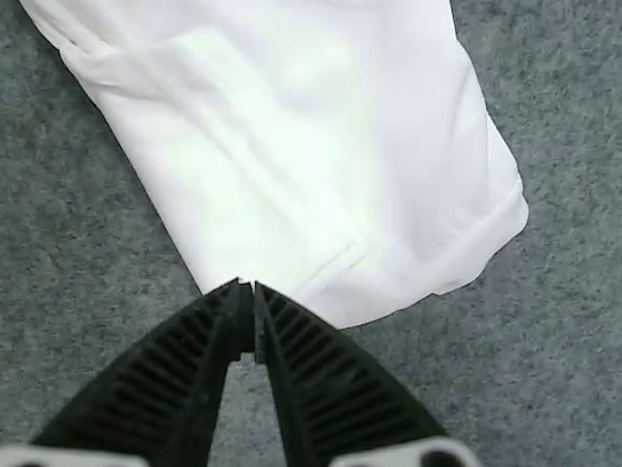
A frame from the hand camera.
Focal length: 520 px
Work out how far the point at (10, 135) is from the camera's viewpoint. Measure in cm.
Somewhere near 19.7 centimeters.
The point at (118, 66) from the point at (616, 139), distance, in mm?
I get 211 millimeters.
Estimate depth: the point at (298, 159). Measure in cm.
It's 20.7 centimeters away.
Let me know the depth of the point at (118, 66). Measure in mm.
The depth is 184 millimeters.
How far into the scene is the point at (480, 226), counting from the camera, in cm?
Roughly 22.4 centimeters.
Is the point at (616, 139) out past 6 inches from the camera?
yes
